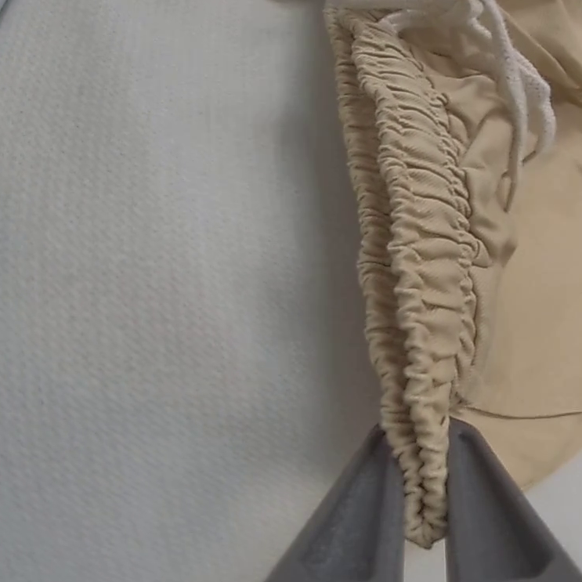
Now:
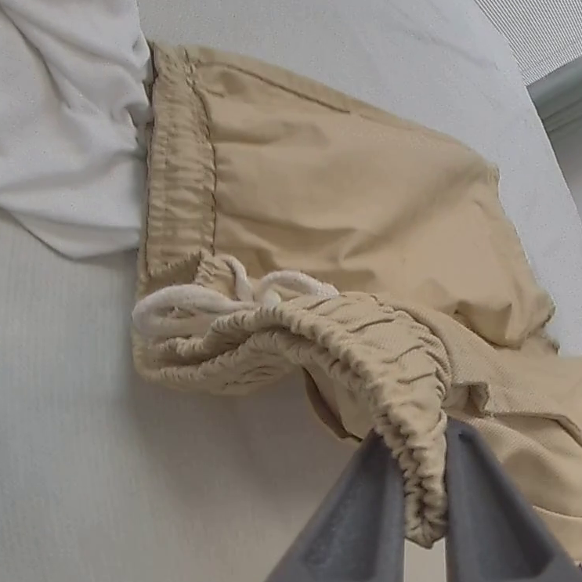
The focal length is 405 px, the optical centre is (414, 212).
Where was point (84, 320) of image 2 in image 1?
[249, 41]
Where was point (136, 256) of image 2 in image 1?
out of view
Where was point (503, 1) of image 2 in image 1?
out of view
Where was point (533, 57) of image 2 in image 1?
out of view
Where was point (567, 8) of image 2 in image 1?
out of view
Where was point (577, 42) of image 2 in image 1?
out of view
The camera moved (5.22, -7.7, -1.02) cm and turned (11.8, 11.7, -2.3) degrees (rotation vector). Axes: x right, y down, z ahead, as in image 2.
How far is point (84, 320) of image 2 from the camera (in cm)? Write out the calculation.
Same point in image 1: (249, 41)
Lens distortion: too large to triangulate
Depth by eye ≈ 12.9 cm
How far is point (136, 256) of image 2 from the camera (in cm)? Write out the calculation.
Same point in image 1: out of view, so can't triangulate
Depth by eye ≈ 15.8 cm
